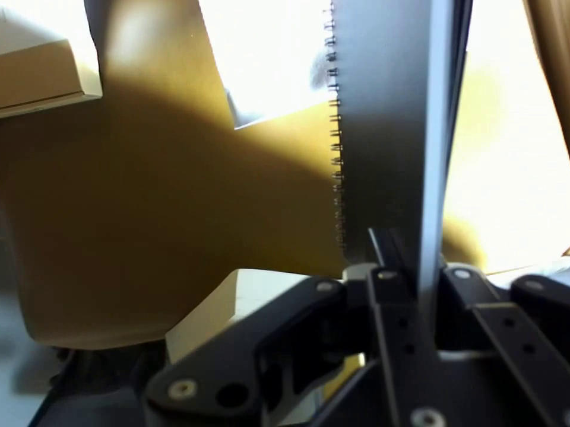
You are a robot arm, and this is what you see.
viewer distance to the point at x=233, y=268 - 17.2 in
lens-to-point at x=185, y=209 distance - 17.4 in
farthest of the point at x=552, y=356 and the point at x=78, y=387 - the point at x=78, y=387
